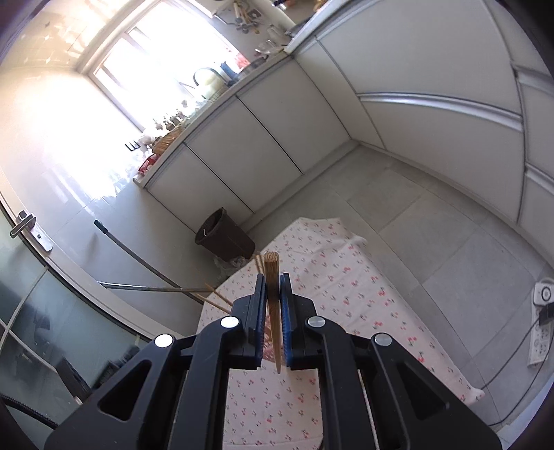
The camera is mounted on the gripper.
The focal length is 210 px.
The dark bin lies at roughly 112.2 cm from the camera.
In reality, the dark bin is 21.4 cm wide.
